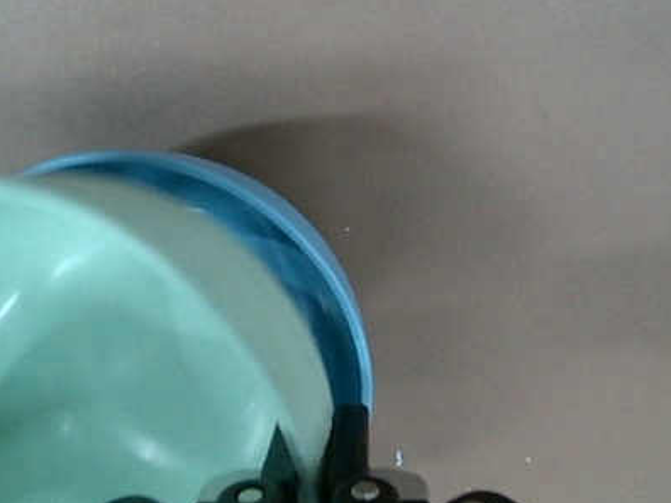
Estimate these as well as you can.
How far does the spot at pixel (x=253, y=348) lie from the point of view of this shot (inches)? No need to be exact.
about 5 inches
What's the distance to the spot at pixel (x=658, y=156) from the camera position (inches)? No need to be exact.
about 8 inches
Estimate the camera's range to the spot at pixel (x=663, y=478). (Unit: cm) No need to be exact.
about 24 centimeters
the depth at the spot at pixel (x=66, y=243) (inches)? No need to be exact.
about 7 inches
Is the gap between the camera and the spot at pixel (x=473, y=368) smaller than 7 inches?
no
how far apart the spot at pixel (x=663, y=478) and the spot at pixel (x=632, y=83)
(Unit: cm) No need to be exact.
about 14 centimeters
